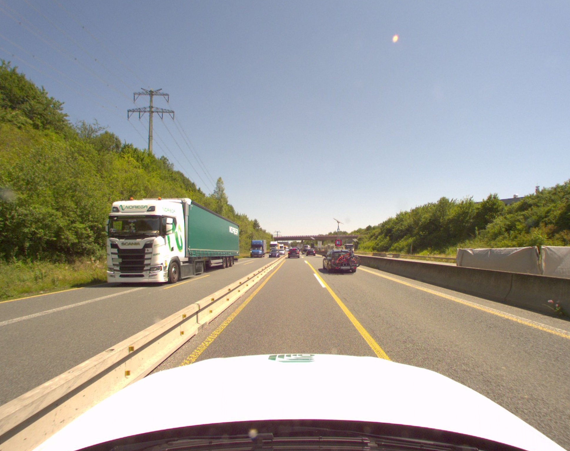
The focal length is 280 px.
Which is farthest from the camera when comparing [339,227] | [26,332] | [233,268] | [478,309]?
[339,227]

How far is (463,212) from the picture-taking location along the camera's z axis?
2157 inches

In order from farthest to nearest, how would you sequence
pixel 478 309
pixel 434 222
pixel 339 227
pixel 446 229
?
1. pixel 434 222
2. pixel 446 229
3. pixel 339 227
4. pixel 478 309

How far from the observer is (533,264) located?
10870 mm

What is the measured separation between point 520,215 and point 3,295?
186 ft

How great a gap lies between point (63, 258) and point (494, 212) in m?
61.5

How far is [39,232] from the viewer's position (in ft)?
45.2

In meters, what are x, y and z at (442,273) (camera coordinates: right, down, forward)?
(6.49, 1.99, 11.51)

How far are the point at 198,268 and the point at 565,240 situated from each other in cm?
3960

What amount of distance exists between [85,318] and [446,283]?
461 inches

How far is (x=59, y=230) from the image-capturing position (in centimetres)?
1536

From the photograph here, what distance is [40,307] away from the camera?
304 inches

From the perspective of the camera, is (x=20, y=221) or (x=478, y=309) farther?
(x=20, y=221)

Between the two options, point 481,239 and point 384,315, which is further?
point 481,239

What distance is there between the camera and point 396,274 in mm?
15583

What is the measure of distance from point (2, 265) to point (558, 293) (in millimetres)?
19318

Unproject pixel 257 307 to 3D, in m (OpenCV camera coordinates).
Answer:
(-0.71, 2.11, 7.28)

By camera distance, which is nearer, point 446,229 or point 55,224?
point 55,224

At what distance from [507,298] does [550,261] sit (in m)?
4.96

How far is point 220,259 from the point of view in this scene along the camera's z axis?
22849 mm

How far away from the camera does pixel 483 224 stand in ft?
169

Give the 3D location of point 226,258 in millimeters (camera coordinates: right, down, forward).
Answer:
(-4733, 2728, 22951)

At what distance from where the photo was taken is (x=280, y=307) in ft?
24.0
